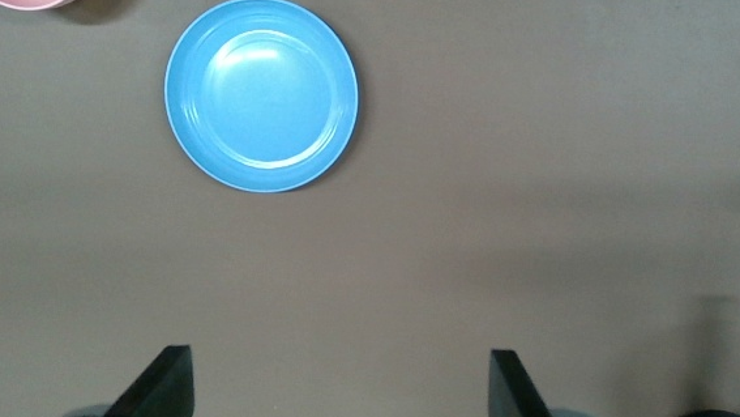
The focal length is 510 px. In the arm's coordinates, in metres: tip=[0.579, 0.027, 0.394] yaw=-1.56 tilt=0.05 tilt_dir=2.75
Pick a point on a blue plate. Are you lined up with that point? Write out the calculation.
Blue plate: pixel (261, 90)
Going straight down, the gripper lands at: (372, 174)
Gap right in the image: about -0.115 m
Gap up in the image: about 0.093 m
Image right, in the arm's axes = (cos(yaw), sin(yaw)) = (cos(-1.56), sin(-1.56)) = (0.011, -1.000)
Image up, in the arm's axes = (-sin(yaw), cos(yaw)) = (1.000, 0.011)
Move = gap right * image right + gap up * image up = -0.115 * (0.011, -1.000) + 0.093 * (1.000, 0.011) = (0.092, 0.116) m
Target = tip + move = (0.579, 0.027) + (0.092, 0.116) = (0.671, 0.143) m
Distance to move = sqrt(0.092^2 + 0.116^2) = 0.148 m
Lined up (within 0.02 m)? 0.148 >= 0.02, so no
